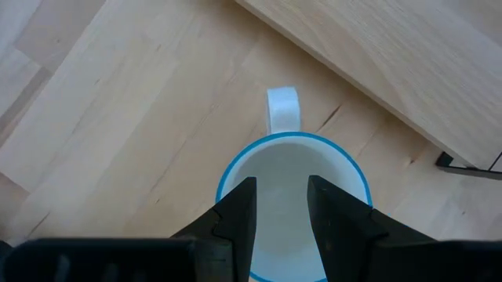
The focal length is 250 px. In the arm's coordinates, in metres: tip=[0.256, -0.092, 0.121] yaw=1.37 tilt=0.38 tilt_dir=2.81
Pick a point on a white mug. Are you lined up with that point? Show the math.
White mug: at (292, 155)
Going straight down, the gripper lands at: (269, 180)
Gap right in the picture ≈ 0.012 m
Gap up in the picture ≈ 0.014 m
Picture right, in the arm's axes = (cos(yaw), sin(yaw)) = (cos(1.37), sin(1.37)) = (0.199, 0.980)
Picture up, in the arm's axes = (-sin(yaw), cos(yaw)) = (-0.980, 0.199)
Move = gap right * picture right + gap up * picture up = 0.012 * (0.199, 0.980) + 0.014 * (-0.980, 0.199) = (-0.011, 0.015) m
Target = tip + move = (0.256, -0.092) + (-0.011, 0.015) = (0.245, -0.077) m
Length of the move = sqrt((-0.011)^2 + 0.015^2) = 0.019 m
Lined up (within 0.02 m)? 0.019 < 0.02, so yes
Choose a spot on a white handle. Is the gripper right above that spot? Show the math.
White handle: at (285, 121)
Going straight down, the gripper lands at: (269, 180)
Gap right in the picture ≈ 0.010 m
Gap up in the picture ≈ 0.033 m
Picture right, in the arm's axes = (cos(yaw), sin(yaw)) = (cos(1.37), sin(1.37)) = (0.199, 0.980)
Picture up, in the arm's axes = (-sin(yaw), cos(yaw)) = (-0.980, 0.199)
Move = gap right * picture right + gap up * picture up = 0.010 * (0.199, 0.980) + 0.033 * (-0.980, 0.199) = (-0.030, 0.016) m
Target = tip + move = (0.256, -0.092) + (-0.030, 0.016) = (0.226, -0.076) m
Length of the move = sqrt((-0.030)^2 + 0.016^2) = 0.034 m
Lined up (within 0.02 m)? 0.034 >= 0.02, so no
